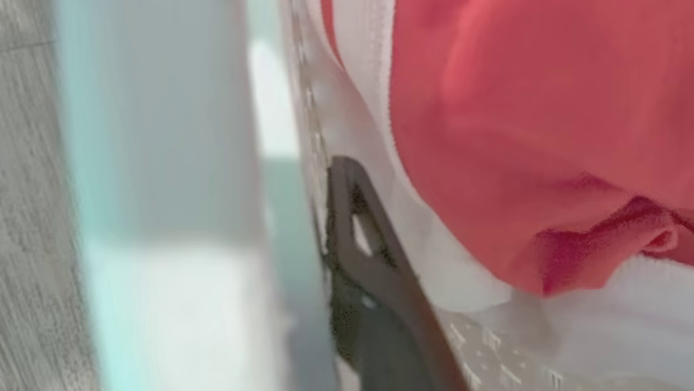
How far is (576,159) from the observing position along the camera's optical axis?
14.8 centimetres

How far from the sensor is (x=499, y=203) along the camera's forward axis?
0.151m

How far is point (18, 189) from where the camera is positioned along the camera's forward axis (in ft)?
0.689

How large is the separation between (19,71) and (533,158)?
159mm

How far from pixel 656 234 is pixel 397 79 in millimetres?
81

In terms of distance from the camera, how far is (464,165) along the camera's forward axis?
145 mm

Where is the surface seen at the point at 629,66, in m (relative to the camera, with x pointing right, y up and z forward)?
(0.064, 0.029, 0.140)

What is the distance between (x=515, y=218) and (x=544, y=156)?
1.7 cm

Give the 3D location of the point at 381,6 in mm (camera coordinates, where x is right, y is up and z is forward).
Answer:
(7, 37, 120)

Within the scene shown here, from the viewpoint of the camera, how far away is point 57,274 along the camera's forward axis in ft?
0.740

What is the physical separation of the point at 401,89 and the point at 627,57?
0.174ft

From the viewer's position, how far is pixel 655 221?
0.161 metres

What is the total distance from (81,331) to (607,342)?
0.591 ft

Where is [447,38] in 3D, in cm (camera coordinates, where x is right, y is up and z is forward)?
(2.1, 3.3, 12.9)

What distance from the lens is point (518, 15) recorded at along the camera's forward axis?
131 mm

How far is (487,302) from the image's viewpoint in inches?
6.84

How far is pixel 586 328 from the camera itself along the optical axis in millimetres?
177

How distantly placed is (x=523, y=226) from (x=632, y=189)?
2.8 centimetres
